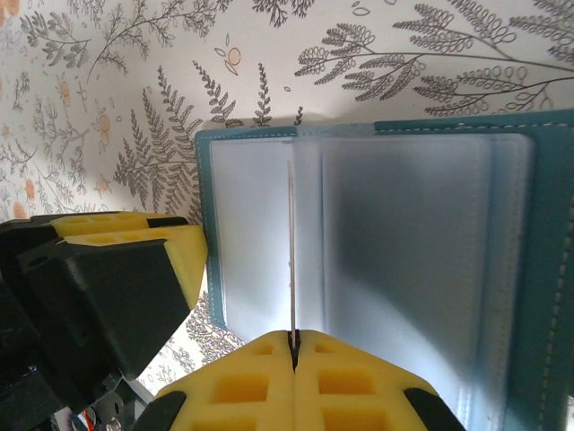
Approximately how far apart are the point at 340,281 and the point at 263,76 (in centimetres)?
9.2

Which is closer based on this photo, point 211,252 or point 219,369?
point 219,369

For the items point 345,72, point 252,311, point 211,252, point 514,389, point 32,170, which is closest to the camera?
point 514,389

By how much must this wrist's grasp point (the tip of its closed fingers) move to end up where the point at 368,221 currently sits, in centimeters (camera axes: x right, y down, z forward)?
(2.3, -3.4, 1.4)

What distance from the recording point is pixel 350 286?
0.385 feet

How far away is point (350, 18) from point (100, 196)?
216 millimetres

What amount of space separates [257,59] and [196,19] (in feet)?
0.145

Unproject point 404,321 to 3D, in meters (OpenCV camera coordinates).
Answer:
(0.035, 0.032, 0.105)

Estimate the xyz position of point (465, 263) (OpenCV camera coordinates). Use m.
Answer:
(0.046, 0.013, 0.091)

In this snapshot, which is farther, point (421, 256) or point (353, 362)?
point (421, 256)

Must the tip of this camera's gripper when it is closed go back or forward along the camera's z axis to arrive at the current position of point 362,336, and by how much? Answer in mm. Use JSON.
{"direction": "forward", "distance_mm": 25}

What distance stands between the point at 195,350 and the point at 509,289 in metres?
0.188

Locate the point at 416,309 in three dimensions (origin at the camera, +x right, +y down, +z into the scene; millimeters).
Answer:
(37, 27, 102)

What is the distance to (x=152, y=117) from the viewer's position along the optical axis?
201 millimetres

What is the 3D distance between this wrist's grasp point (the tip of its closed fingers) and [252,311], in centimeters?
7.3

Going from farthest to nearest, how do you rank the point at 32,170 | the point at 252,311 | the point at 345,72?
the point at 32,170, the point at 252,311, the point at 345,72

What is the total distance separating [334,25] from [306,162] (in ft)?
0.172

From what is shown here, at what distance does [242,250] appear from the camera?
0.513 ft

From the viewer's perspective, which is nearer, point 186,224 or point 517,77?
point 517,77

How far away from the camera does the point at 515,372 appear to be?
0.091m

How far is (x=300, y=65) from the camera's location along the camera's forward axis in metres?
0.138

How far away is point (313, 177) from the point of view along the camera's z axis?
119 mm

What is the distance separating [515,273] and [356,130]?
0.225ft

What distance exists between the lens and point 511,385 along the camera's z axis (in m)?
0.093

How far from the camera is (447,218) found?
92mm

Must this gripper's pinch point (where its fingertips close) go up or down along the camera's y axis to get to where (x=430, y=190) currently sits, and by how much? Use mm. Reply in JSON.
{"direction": "up", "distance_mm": 42}

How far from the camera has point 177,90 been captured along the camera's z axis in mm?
184
